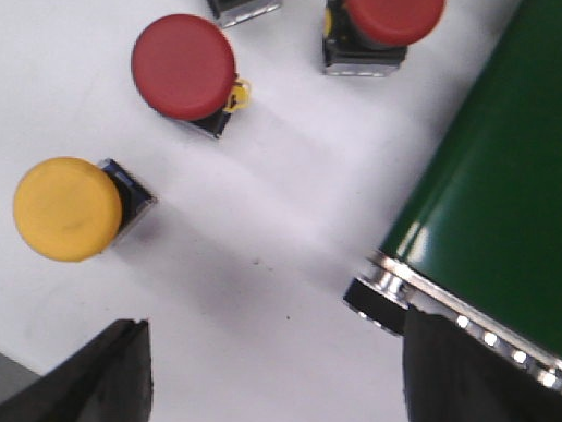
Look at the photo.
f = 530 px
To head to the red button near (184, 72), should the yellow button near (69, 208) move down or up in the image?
up
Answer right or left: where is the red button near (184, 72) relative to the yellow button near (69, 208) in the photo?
right
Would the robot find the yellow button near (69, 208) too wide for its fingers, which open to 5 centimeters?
nope
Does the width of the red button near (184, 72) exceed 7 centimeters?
nope
